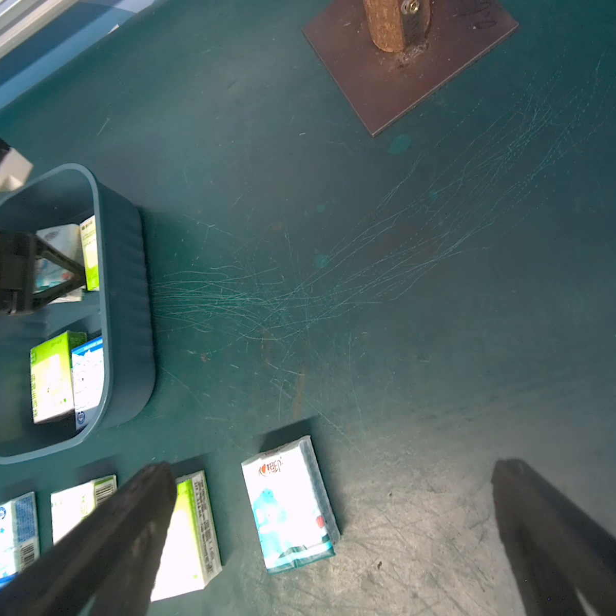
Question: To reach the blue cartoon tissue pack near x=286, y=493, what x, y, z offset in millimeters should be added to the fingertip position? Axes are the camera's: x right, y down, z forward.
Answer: (-29, 88, 162)

